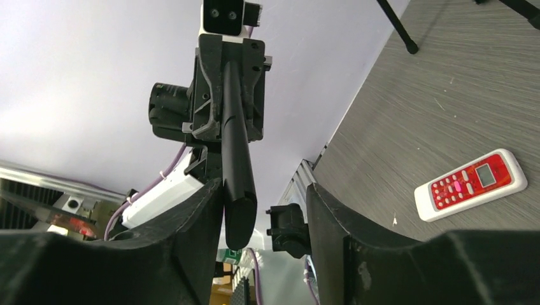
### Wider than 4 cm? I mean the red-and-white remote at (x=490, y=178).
yes

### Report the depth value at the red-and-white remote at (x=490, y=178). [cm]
32.6 cm

